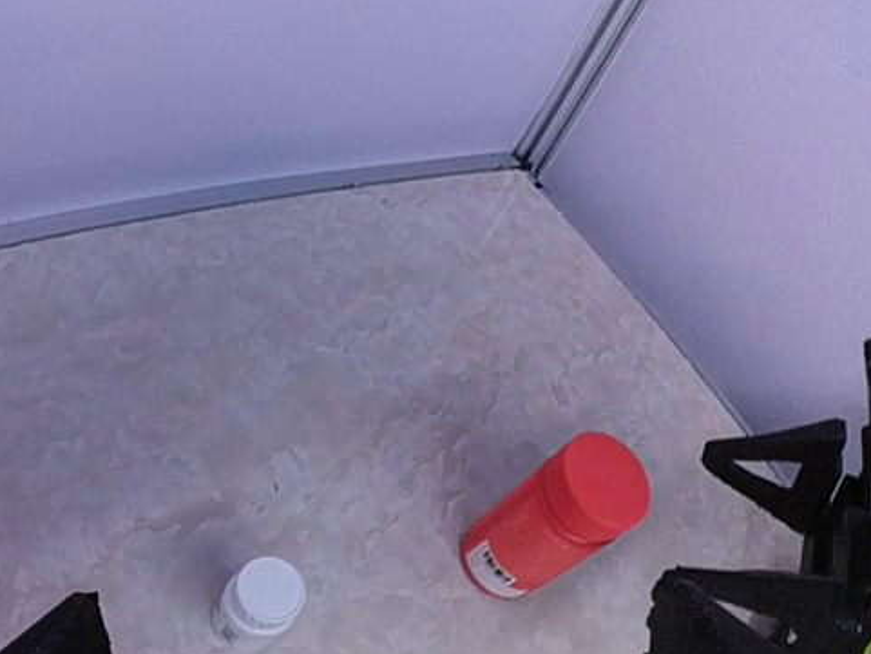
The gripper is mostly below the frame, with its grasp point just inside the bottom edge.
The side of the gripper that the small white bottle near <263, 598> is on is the left.
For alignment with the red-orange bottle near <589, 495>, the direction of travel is right.
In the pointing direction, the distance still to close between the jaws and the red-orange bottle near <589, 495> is 14.2 cm.
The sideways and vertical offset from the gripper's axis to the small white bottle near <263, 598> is 4.4 cm to the left and 12.0 cm down.
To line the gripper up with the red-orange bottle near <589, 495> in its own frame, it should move 9.7 cm to the right and 10.3 cm down.
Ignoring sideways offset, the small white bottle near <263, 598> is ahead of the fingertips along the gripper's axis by 10.2 cm.
